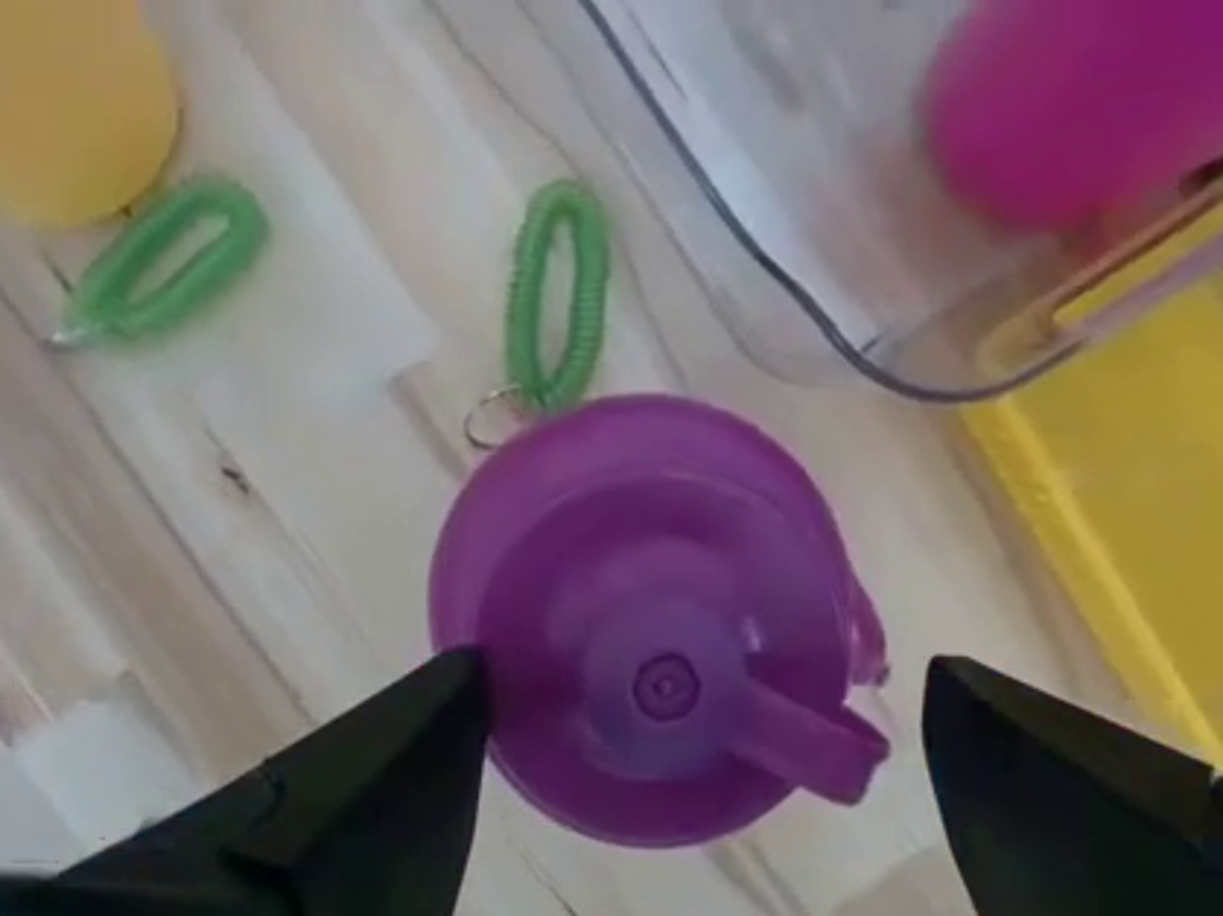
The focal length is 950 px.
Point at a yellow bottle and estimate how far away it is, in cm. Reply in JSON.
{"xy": [7, 97], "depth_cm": 20.1}
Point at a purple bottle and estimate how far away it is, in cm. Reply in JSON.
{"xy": [640, 570], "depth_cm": 11.0}
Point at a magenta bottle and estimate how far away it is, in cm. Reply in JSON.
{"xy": [1096, 91], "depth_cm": 21.2}
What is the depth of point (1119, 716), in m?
0.307
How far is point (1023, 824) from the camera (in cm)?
8.4
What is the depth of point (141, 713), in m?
0.285
